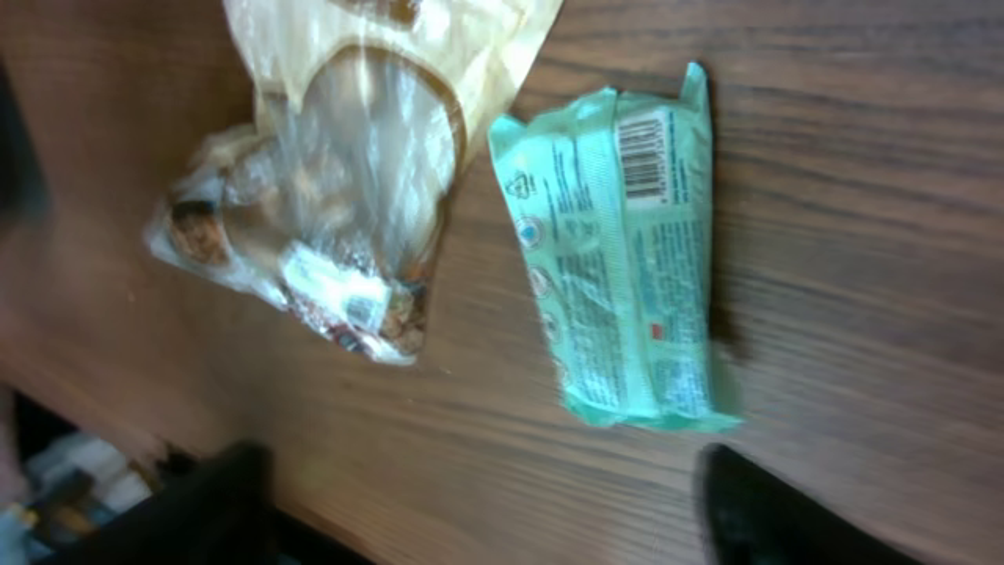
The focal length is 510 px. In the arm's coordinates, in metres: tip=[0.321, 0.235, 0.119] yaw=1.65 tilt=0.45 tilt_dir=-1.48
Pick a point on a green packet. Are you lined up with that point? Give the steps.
Green packet: at (604, 164)
Going straight down, the gripper lands at: (625, 272)
Gap right in the image ~ -0.012 m
Gap up in the image ~ 0.036 m
Image right, in the arm's axes = (cos(yaw), sin(yaw)) = (cos(1.65), sin(1.65)) = (-0.079, 0.997)
Image up, in the arm's axes = (-sin(yaw), cos(yaw)) = (-0.997, -0.079)
Move = gap right * image right + gap up * image up = -0.012 * (-0.079, 0.997) + 0.036 * (-0.997, -0.079) = (-0.035, -0.015) m
Goal = tip + move = (0.321, 0.235) + (-0.035, -0.015) = (0.286, 0.220) m
Distance to move = sqrt((-0.035)**2 + (-0.015)**2) = 0.038 m
Lined up (within 0.02 m)? 0.038 >= 0.02, so no
